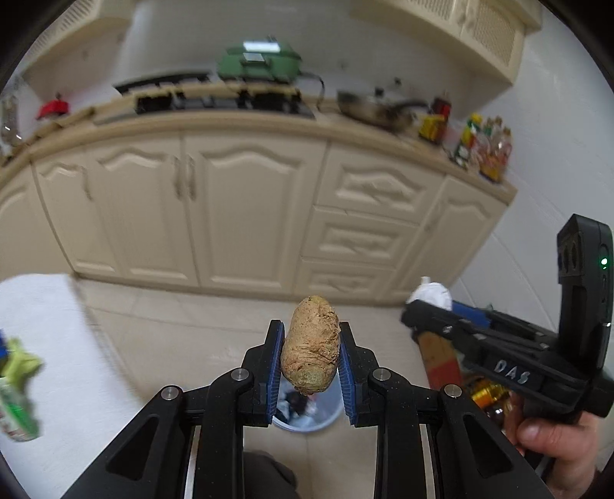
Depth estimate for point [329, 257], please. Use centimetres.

About 92.7 cm.

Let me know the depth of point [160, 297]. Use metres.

Roughly 0.964 m.

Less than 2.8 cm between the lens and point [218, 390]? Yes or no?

no

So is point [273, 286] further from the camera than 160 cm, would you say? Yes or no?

no

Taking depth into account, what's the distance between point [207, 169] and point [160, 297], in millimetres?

~653 mm

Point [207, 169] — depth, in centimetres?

Somewhere near 63.4 cm.

